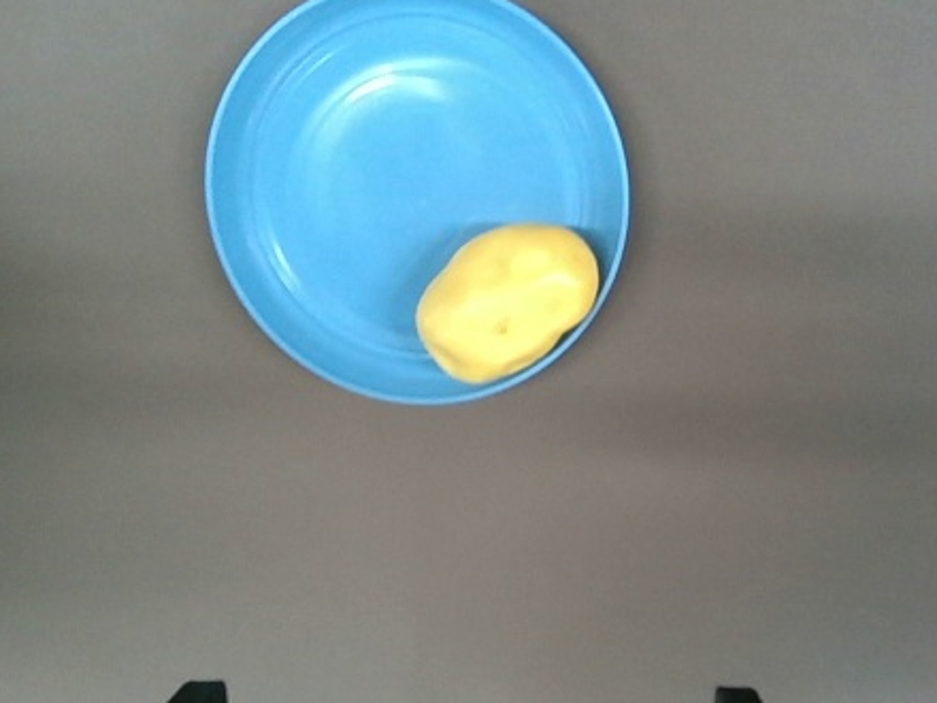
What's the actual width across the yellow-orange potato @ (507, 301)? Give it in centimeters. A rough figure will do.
6 centimeters
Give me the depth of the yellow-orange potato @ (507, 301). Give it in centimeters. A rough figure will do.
38 centimeters
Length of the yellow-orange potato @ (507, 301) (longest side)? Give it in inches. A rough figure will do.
4 inches
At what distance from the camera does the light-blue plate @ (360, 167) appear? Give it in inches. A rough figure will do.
16 inches
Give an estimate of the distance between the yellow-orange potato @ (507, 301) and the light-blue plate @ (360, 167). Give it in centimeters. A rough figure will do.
10 centimeters
